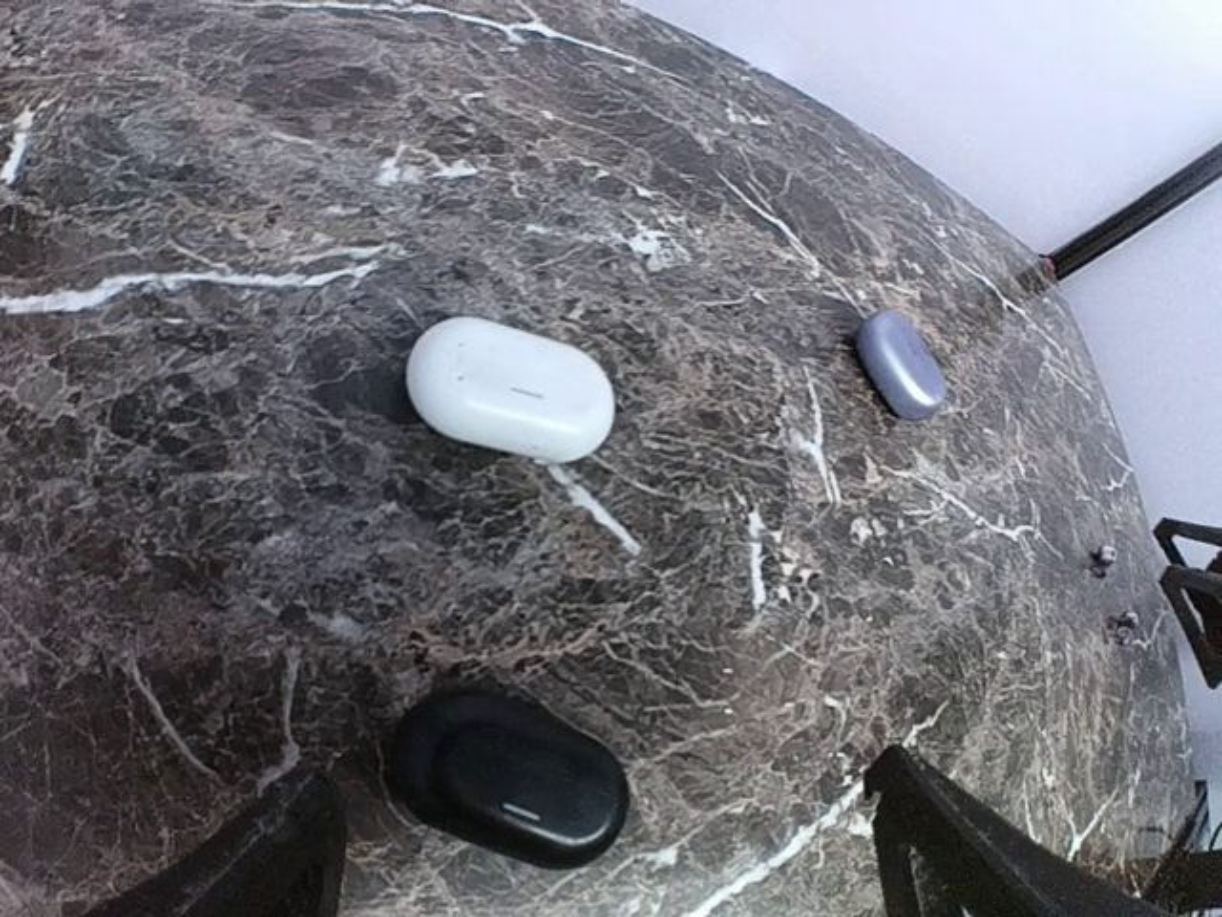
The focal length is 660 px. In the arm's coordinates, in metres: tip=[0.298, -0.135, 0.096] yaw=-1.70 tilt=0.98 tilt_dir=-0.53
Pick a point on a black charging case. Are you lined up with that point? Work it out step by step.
Black charging case: pixel (485, 765)
Going straight down, the gripper lands at: (475, 789)
Gap right in the image ≈ 0.002 m
Gap up in the image ≈ 0.006 m
Image right, in the arm's axes = (cos(yaw), sin(yaw)) = (cos(-1.70), sin(-1.70)) = (-0.129, -0.992)
Image up, in the arm's axes = (-sin(yaw), cos(yaw)) = (0.992, -0.129)
Move = gap right · image right + gap up · image up = 0.002 · (-0.129, -0.992) + 0.006 · (0.992, -0.129) = (0.006, -0.003) m
Goal = tip + move = (0.298, -0.135) + (0.006, -0.003) = (0.304, -0.138) m
Distance to move = √(0.006² + (-0.003)²) = 0.007 m
Lined up (within 0.02 m)? 0.007 < 0.02, so yes
